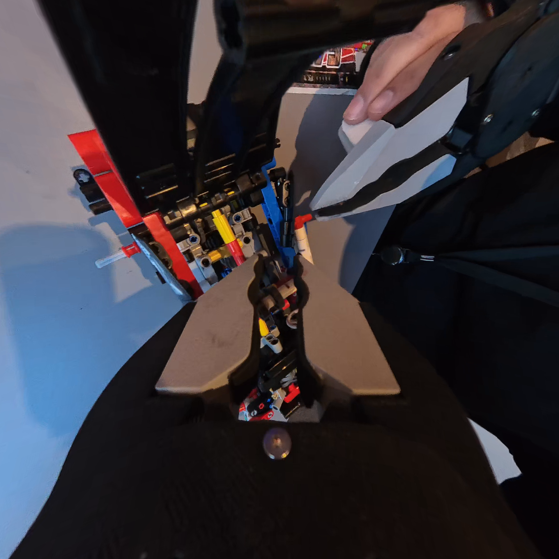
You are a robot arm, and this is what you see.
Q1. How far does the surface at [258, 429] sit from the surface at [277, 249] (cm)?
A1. About 11.7 cm.

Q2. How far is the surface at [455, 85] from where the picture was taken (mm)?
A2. About 122 mm.

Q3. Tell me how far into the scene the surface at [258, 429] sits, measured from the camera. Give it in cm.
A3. About 5.2 cm.

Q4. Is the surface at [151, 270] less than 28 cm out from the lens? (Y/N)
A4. Y.

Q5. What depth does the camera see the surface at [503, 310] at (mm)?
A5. About 245 mm.

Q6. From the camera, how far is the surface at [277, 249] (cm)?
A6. About 15.6 cm.

